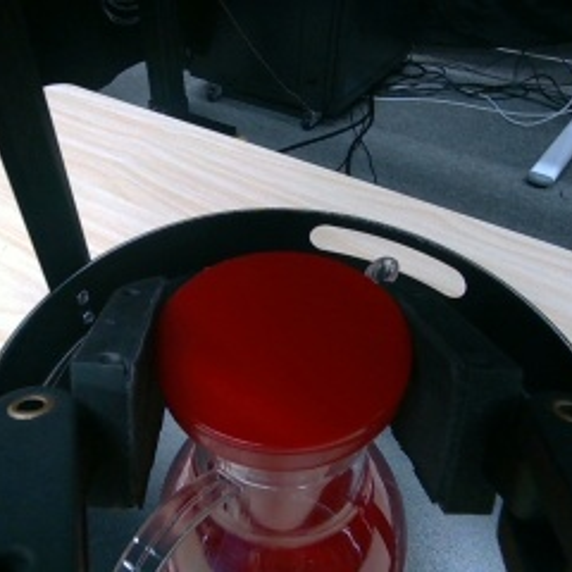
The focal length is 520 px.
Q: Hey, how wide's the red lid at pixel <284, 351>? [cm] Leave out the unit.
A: 3.9
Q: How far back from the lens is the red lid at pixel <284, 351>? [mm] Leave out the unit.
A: 81
